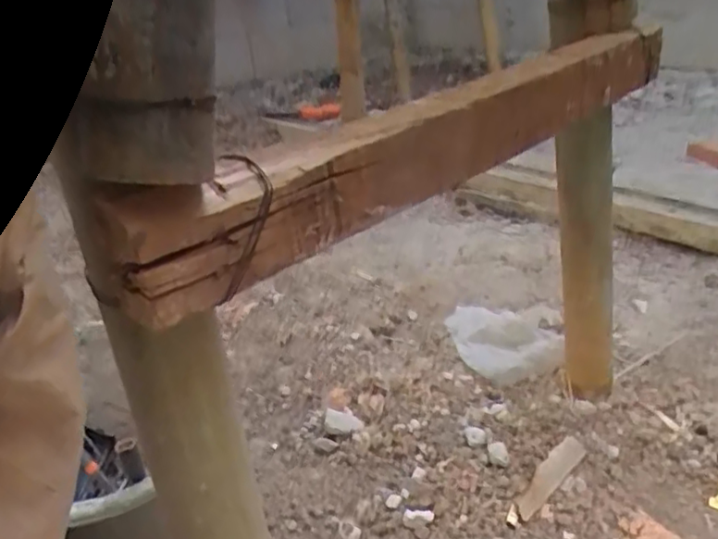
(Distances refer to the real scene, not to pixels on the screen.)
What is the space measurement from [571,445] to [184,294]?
579mm

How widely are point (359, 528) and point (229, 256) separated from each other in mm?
464

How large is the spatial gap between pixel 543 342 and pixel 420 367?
0.172 m

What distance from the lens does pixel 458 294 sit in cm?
101.1

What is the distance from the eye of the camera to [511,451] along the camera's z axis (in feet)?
2.352

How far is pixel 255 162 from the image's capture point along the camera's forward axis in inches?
11.67

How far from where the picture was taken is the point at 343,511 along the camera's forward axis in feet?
2.212

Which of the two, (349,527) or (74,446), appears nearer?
(74,446)

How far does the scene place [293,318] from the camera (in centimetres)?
98.4

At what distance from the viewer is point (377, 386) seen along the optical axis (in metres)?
0.814

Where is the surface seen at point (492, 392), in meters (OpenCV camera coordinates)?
(0.176, 0.162, 0.819)

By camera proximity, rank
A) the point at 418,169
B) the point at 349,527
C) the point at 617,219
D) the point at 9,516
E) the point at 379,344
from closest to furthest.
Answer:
the point at 9,516
the point at 418,169
the point at 349,527
the point at 379,344
the point at 617,219

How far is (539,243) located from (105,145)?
988mm

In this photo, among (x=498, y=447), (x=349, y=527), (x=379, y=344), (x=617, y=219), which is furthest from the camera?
(x=617, y=219)

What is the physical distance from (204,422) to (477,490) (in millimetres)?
432

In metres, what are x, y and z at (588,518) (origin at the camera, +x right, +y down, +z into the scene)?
(0.232, 0.252, 0.630)

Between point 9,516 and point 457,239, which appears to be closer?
point 9,516

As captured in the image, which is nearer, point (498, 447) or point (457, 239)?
point (498, 447)

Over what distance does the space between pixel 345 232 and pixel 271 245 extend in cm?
4.9

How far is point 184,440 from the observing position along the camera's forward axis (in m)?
0.340

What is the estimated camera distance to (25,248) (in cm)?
21.5

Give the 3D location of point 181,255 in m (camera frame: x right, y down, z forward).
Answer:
(-0.075, -0.006, 0.264)

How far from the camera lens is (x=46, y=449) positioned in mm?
247
